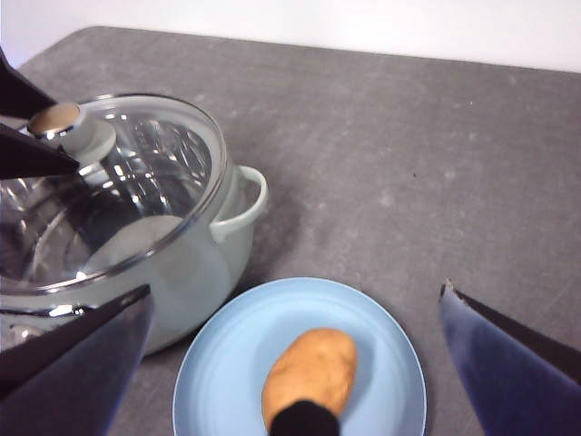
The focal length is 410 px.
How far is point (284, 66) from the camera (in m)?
0.709
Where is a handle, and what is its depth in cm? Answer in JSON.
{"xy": [229, 226], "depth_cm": 32.6}
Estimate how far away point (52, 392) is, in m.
0.077
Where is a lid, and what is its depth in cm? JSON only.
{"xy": [150, 152], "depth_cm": 43.4}
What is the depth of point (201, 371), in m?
0.358
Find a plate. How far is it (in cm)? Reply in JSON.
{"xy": [231, 356], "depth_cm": 37.1}
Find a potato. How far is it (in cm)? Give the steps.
Location: (313, 371)
Edges: (264, 384), (355, 367)
Span in the image = sqrt((355 - 264)**2 + (384 - 367)**2) = 93 px
Actual span ~ 7.0 cm
Depth = focal length * actual span / span in the image = 410 * 7.0 / 93 = 30.9 cm
